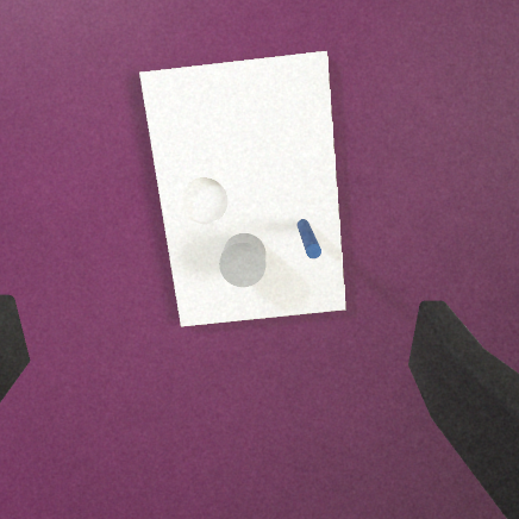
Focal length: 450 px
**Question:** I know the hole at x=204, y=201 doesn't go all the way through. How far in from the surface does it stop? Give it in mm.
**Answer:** 5

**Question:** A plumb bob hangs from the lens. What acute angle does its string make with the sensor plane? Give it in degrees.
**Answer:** 74

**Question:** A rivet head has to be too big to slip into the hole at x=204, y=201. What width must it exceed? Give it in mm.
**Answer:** 27

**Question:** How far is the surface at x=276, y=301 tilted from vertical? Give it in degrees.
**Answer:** 90

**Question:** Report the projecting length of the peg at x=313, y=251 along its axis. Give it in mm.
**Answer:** 58

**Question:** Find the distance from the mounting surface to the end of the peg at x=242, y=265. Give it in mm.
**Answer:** 23

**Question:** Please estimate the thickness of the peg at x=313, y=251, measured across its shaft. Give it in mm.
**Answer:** 7

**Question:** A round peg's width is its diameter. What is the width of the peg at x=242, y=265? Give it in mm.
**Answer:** 25

